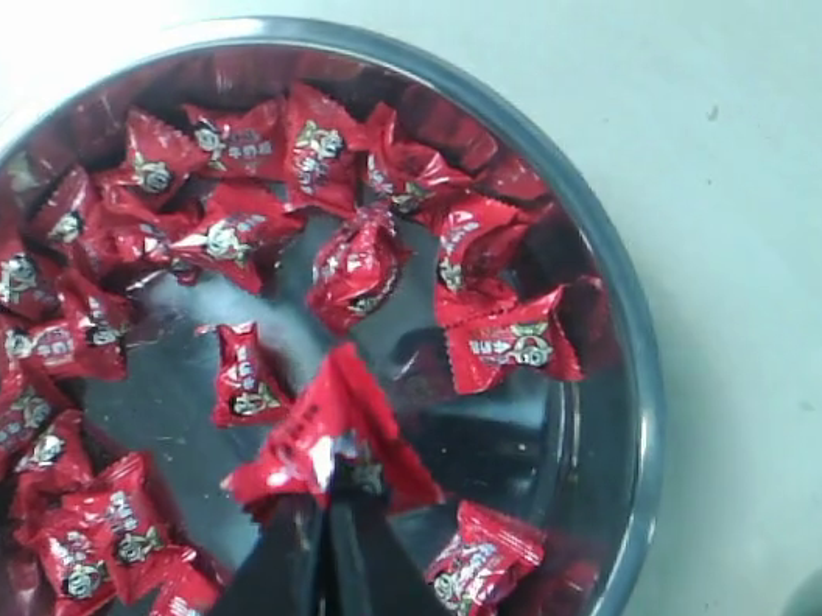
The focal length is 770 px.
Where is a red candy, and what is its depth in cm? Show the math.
Location: (495, 551)
Edges: (441, 552), (512, 587)
Span in the image = √((512 − 441)² + (587 − 552)²) = 79 px
True span ≈ 2.3 cm
Distance from the camera = focal length × true span / span in the image = 770 × 2.3 / 79 = 22.4 cm
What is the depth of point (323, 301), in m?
0.239
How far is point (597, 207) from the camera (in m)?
0.207
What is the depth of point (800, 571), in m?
0.234
